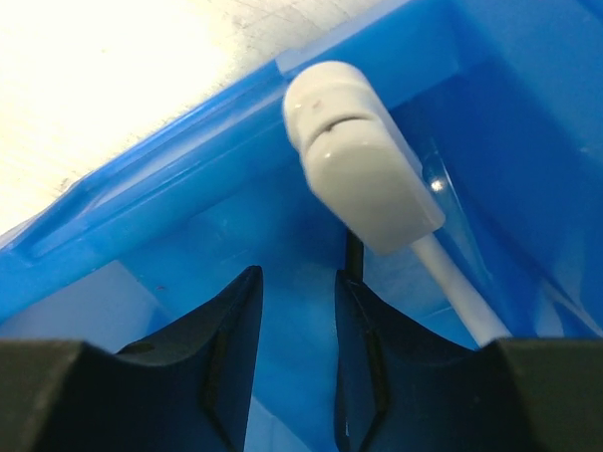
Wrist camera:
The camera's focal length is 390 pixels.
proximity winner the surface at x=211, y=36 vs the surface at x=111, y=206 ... The surface at x=111, y=206
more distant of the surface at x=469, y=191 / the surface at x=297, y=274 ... The surface at x=297, y=274
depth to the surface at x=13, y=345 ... 3 cm
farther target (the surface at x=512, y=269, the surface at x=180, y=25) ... The surface at x=512, y=269
